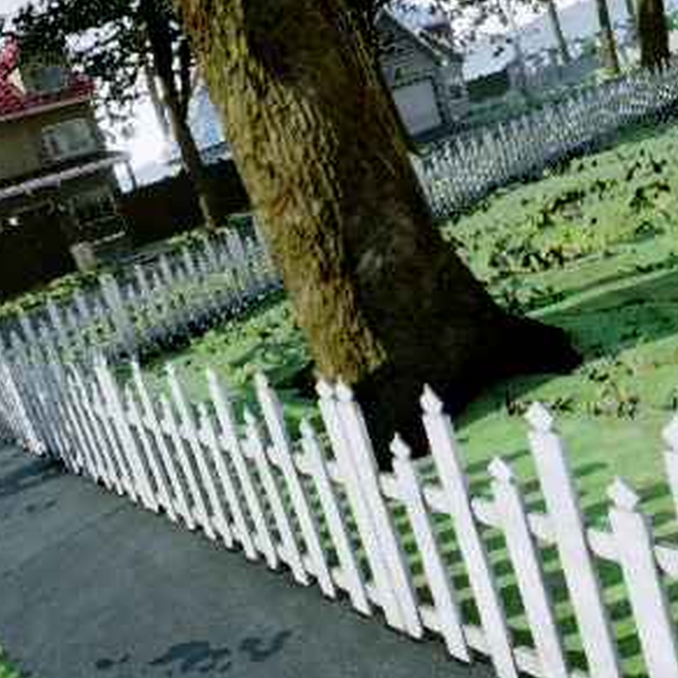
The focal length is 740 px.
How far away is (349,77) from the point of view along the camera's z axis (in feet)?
15.2

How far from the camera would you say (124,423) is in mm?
4721

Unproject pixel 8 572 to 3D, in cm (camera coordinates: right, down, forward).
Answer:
(-214, 148, 464)

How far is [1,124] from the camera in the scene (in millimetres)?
27606

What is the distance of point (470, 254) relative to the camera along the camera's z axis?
9.06 meters

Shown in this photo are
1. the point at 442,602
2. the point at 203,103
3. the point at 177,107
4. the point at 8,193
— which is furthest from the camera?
the point at 203,103

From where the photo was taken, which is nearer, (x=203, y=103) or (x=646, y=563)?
(x=646, y=563)

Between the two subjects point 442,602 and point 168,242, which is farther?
point 168,242

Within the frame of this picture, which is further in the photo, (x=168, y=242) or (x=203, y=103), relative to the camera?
(x=203, y=103)

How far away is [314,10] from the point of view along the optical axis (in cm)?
450

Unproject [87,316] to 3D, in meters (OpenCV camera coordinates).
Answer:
(-3.17, -0.30, 8.93)

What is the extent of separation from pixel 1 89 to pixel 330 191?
95.1 feet

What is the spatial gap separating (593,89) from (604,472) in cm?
3704

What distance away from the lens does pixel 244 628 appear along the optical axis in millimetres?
3501

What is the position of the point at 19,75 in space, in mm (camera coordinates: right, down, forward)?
(-12988, -10737, 28033)

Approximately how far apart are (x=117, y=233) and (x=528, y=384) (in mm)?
28614

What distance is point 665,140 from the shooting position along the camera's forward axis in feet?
43.1

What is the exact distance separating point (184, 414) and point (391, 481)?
1.51m

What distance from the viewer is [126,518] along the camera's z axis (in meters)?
4.93

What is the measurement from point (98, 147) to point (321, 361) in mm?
28325

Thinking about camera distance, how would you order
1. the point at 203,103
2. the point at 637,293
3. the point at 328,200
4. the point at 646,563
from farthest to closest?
the point at 203,103 → the point at 637,293 → the point at 328,200 → the point at 646,563

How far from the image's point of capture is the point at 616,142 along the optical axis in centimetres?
1497

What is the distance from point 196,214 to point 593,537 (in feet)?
88.8
